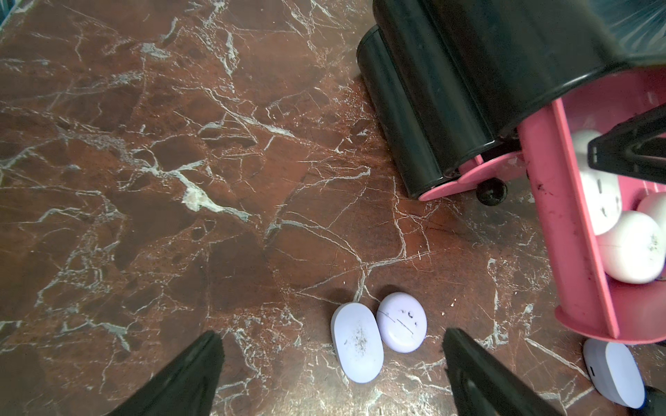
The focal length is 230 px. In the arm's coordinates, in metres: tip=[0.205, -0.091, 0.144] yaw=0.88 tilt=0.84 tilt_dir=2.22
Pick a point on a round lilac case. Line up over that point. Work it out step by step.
Round lilac case: at (401, 326)
Going straight down, the gripper lands at: (296, 314)
Offset right in the picture ~ 0.095 m
Offset up in the picture ~ -0.010 m
Picture right, in the arm's axes = (cos(yaw), sin(yaw)) = (cos(0.88), sin(0.88)) = (0.637, 0.771)
Picture up, in the arm's axes = (-sin(yaw), cos(yaw)) = (-0.771, 0.637)
Move = offset right * picture right + offset up * picture up = 0.095 * (0.637, 0.771) + (-0.010) * (-0.771, 0.637) = (0.068, 0.067) m
Target = tip + move = (0.205, -0.091) + (0.068, 0.067) = (0.273, -0.024) m
Length of the move = sqrt(0.068**2 + 0.067**2) = 0.095 m
Lined up before the move (within 0.02 m)? 0.095 >= 0.02, so no
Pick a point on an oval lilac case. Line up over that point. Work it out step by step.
Oval lilac case: at (356, 342)
Going straight down, the gripper lands at: (296, 314)
Offset right in the picture ~ 0.049 m
Offset up in the picture ~ -0.020 m
Picture right, in the arm's axes = (cos(yaw), sin(yaw)) = (cos(0.88), sin(0.88)) = (0.637, 0.771)
Picture up, in the arm's axes = (-sin(yaw), cos(yaw)) = (-0.771, 0.637)
Move = offset right * picture right + offset up * picture up = 0.049 * (0.637, 0.771) + (-0.020) * (-0.771, 0.637) = (0.047, 0.025) m
Target = tip + move = (0.205, -0.091) + (0.047, 0.025) = (0.252, -0.066) m
Length of the move = sqrt(0.047**2 + 0.025**2) = 0.053 m
Lined up before the move (within 0.02 m)? 0.053 >= 0.02, so no
